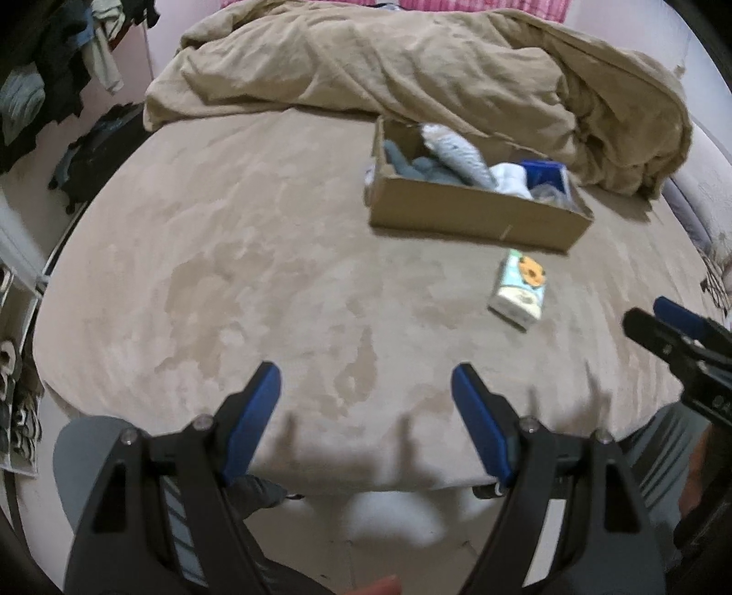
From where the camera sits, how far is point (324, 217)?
271mm

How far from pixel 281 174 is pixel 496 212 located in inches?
9.62

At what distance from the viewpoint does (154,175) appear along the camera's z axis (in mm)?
299

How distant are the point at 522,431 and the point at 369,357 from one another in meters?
0.146

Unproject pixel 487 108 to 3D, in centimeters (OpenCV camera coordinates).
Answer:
(19.3, -29.4, 33.6)

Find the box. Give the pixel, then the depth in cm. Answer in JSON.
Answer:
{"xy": [470, 214], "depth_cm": 24.6}

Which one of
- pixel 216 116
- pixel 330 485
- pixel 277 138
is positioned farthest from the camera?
pixel 216 116

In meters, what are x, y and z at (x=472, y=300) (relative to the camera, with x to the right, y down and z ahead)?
(0.097, 0.004, 0.238)

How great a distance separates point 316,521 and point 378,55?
0.932 meters

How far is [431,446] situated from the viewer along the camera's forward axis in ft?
0.604

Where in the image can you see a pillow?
(704,183)

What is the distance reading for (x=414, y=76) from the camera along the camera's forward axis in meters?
0.333

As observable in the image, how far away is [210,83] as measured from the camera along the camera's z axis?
35.4 centimetres

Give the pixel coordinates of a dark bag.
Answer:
[96, 151]

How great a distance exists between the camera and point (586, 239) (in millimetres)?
316

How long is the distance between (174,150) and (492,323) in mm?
508

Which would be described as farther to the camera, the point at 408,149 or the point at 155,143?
the point at 155,143

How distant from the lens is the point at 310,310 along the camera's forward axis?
22.2 cm

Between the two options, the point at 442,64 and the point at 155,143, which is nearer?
the point at 442,64

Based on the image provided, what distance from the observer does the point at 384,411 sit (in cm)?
19.3
